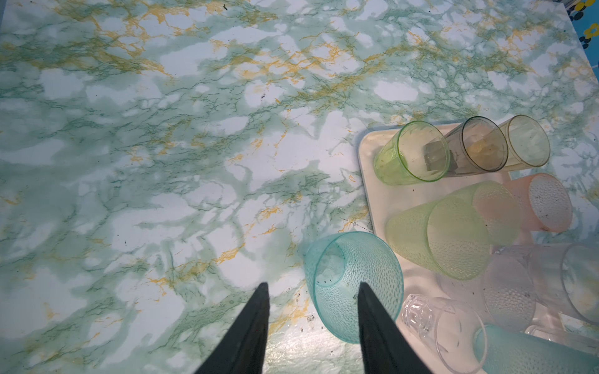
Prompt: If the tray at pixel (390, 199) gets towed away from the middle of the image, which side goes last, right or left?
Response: left

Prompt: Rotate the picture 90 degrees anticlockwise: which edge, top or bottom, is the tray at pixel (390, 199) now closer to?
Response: top

